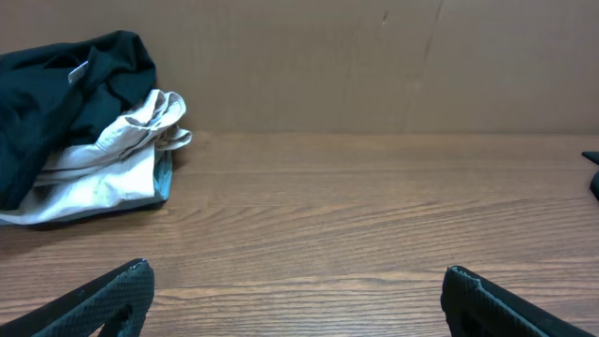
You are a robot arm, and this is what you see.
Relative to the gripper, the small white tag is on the left.
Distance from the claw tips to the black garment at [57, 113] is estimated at 12.3 inches.
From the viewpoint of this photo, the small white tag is 12.9 inches away.
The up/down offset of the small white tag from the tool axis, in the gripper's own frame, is 0.8 inches up.
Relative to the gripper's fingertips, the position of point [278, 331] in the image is lower.
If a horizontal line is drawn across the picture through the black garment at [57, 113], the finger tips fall below it.
